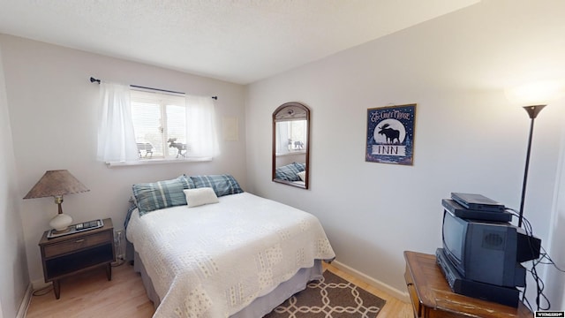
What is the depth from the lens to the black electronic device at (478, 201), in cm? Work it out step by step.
Opposite edges: (453, 200), (504, 205)
Physical span parallel to the image plane ≈ 25.8 cm
Span in pixels = √((504 − 453)² + (205 − 200)²) = 51 px
Focal length ≈ 210 px
Distance = focal length × physical span / span in pixels = 210 × 25.8 / 51 = 106.2 cm
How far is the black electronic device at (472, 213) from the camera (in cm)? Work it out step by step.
Opposite edges: (442, 206), (511, 221)
Physical span parallel to the image plane ≈ 35.3 cm
Span in pixels = √((511 − 442)² + (221 − 206)²) = 71 px
Distance = focal length × physical span / span in pixels = 210 × 35.3 / 71 = 104.4 cm
